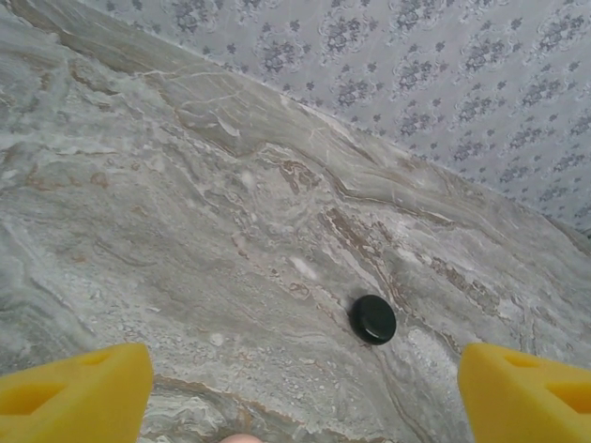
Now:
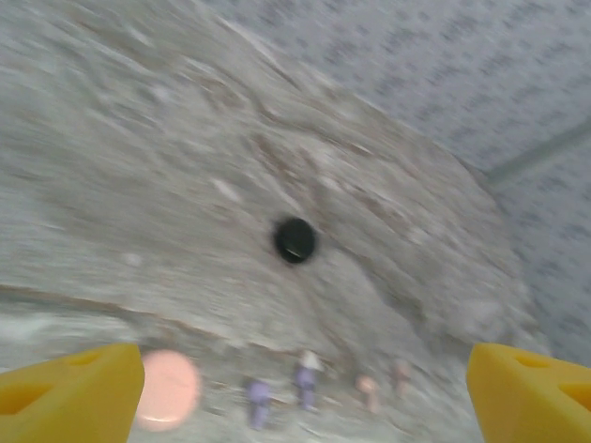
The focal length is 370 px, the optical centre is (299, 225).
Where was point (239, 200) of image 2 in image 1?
[317, 277]
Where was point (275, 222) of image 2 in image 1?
[351, 300]
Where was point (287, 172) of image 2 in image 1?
[363, 246]
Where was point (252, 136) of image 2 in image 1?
[329, 213]
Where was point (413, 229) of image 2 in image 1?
[501, 302]
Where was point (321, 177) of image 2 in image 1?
[398, 250]
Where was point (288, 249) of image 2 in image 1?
[364, 327]
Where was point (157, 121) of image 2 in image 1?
[242, 205]
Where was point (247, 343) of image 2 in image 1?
[323, 430]
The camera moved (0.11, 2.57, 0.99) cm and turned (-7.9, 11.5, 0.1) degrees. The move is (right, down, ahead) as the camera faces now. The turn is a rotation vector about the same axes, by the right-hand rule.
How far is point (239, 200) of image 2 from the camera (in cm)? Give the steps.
In image 1: (317, 277)
Lens distortion: small
Without the rotation = (317, 277) rotated by (7.9, -11.5, -0.1) degrees = (242, 226)
Shift in y = 226 - 200 = 26 px
Pixels from centre = 226 - 225 = 1 px
Depth = (focal length · move down - pixels from centre · move ahead) / shift = (370 · 2.57 - 1 · 0.99) / 26 = (950.9 - 0.99) / 26 = 949.91 / 26 = 36.5 cm
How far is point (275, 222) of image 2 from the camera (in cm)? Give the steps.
In image 1: (351, 300)
Lens distortion: small
Without the rotation = (351, 300) rotated by (7.9, -11.5, -0.1) degrees = (276, 247)
Shift in y = 247 - 222 = 25 px
Pixels from centre = 247 - 225 = 22 px
Depth = (focal length · move down - pixels from centre · move ahead) / shift = (370 · 2.57 - 22 · 0.99) / 25 = (950.9 - 21.78) / 25 = 929.12 / 25 = 37.2 cm
